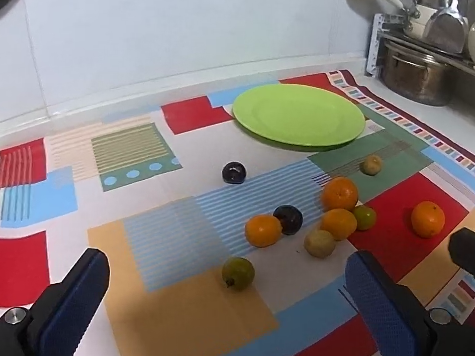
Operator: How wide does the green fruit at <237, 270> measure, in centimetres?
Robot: Around 2.7 cm.
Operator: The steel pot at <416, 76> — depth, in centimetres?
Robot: Around 56.1 cm.
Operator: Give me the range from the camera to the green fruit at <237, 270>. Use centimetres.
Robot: Around 24.7 cm.
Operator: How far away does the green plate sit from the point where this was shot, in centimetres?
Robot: Around 50.9 cm.
